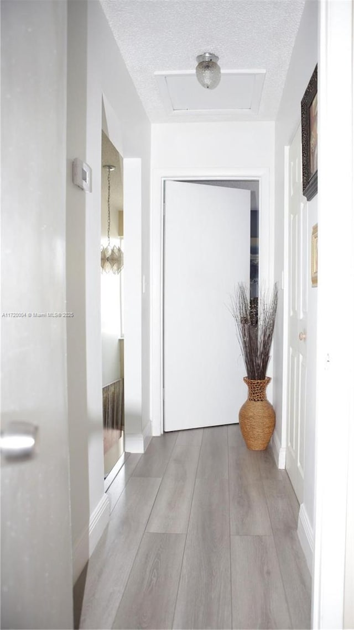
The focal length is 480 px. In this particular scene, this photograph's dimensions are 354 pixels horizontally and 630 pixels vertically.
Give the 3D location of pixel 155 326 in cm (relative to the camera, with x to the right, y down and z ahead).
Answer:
(-17, 10, 392)

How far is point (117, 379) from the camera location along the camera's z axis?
616 centimetres

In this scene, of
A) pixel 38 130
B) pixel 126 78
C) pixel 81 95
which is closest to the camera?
pixel 38 130

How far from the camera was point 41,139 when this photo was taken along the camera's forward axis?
126 centimetres

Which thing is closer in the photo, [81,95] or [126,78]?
[81,95]

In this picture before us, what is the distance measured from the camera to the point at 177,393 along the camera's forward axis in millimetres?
3992

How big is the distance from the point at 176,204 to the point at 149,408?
168 cm

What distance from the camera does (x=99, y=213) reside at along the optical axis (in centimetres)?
222

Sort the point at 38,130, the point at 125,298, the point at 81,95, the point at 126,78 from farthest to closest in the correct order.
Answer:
the point at 125,298
the point at 126,78
the point at 81,95
the point at 38,130

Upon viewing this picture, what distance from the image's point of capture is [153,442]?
12.1 ft

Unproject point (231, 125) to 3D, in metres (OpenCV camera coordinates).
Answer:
(0.44, -1.52, 3.84)

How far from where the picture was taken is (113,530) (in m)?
2.22

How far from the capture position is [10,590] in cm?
110

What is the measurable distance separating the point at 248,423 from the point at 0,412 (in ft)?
8.36

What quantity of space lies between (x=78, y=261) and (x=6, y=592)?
3.85 feet

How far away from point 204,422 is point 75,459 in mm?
2336

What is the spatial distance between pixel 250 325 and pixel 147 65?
184 cm

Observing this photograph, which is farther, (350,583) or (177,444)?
(177,444)

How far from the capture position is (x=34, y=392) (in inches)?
48.1

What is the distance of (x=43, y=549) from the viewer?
4.07 feet

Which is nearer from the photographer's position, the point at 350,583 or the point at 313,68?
the point at 350,583

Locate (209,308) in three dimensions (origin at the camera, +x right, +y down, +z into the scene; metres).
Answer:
(0.28, -0.05, 4.08)

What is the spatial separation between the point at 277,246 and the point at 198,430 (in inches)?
65.7
